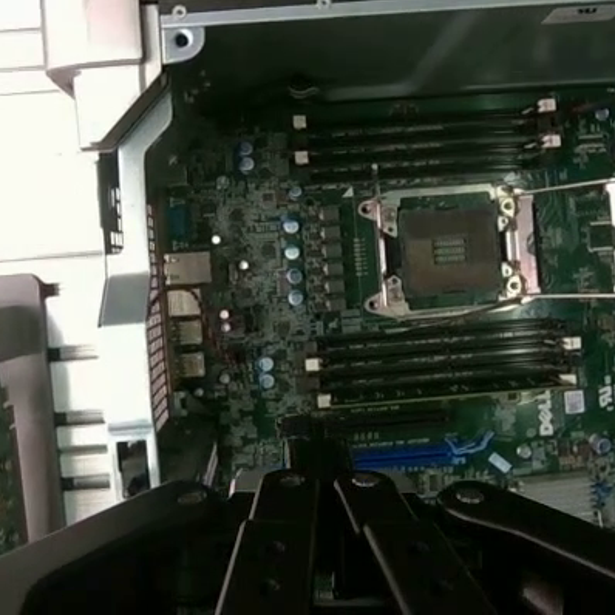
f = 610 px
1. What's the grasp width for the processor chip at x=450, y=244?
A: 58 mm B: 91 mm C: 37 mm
A
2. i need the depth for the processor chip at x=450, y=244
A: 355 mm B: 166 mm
A
